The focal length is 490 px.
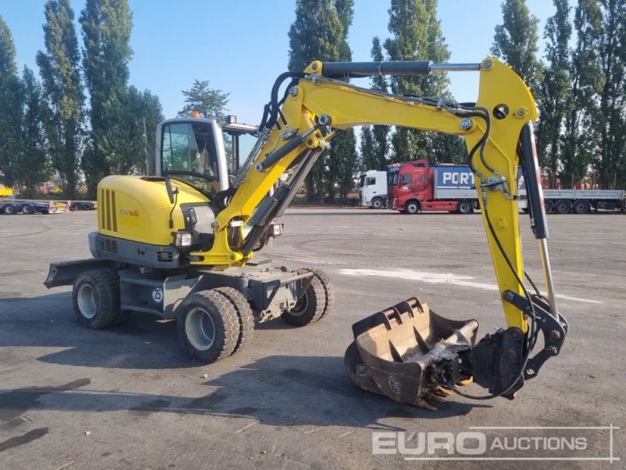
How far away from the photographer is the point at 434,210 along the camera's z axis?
33969 millimetres

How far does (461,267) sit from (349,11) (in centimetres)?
3907

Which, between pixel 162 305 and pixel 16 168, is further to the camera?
pixel 16 168

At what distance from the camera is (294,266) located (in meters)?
12.0

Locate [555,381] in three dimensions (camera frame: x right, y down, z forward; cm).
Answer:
(250, 151, 501)

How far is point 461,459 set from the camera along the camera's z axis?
3660 mm

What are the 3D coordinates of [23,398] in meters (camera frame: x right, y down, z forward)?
(-2.83, 1.60, 4.75)

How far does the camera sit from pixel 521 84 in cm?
402

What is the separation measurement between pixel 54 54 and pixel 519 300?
5332 cm

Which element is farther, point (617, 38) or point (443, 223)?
point (617, 38)

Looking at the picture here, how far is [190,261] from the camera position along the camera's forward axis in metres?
6.34

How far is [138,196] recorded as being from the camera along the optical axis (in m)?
6.34

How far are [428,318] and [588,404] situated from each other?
1.72 m

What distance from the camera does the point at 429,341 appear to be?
5395 mm

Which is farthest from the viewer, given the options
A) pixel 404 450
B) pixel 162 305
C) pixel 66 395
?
pixel 162 305

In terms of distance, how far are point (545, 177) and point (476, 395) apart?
42417 millimetres

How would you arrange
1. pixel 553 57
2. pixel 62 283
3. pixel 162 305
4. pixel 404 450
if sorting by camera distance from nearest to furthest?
pixel 404 450 < pixel 162 305 < pixel 62 283 < pixel 553 57

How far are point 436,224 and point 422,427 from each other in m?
21.2

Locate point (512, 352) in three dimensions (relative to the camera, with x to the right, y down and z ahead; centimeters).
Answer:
(164, 97, 398)

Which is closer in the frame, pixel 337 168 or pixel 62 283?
pixel 62 283

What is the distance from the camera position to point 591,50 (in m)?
40.3

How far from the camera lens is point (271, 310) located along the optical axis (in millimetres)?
6176

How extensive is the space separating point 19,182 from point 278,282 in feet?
170
